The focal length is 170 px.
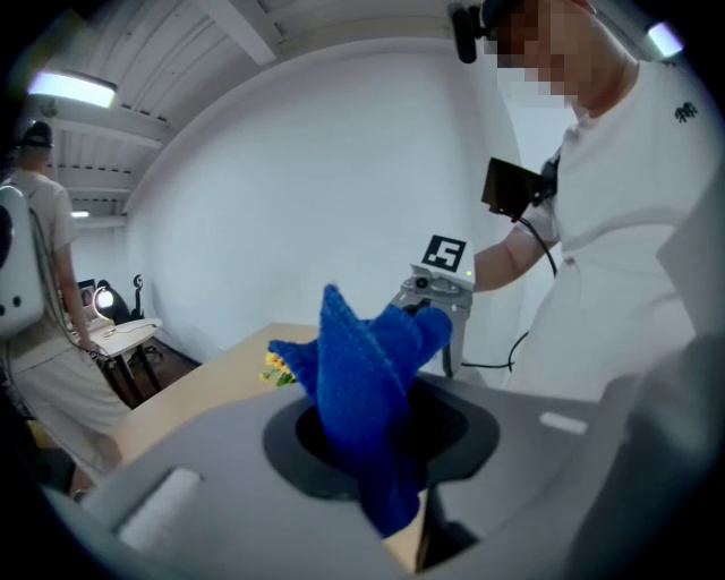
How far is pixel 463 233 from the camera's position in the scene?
2.407 feet

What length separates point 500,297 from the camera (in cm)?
75.6

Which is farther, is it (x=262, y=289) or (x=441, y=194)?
(x=262, y=289)

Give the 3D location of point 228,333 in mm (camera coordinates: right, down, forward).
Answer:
(-1071, 359, 1089)

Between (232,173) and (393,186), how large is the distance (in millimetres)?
983

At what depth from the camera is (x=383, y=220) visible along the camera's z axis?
76.4 centimetres

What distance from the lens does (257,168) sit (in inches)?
29.87

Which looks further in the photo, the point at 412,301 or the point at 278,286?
the point at 278,286

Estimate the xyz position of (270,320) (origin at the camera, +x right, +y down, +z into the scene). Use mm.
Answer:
(-606, 206, 982)

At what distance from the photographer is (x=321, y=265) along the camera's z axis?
2.799 ft

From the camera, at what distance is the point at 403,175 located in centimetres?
70.2

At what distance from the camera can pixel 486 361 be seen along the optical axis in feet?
2.751

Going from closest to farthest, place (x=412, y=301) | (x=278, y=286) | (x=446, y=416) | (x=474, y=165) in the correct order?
(x=446, y=416), (x=412, y=301), (x=474, y=165), (x=278, y=286)

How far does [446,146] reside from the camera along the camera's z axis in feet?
2.102

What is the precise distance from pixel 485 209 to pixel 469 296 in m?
0.755

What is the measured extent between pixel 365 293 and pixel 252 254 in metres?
0.708

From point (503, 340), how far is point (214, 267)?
1901mm
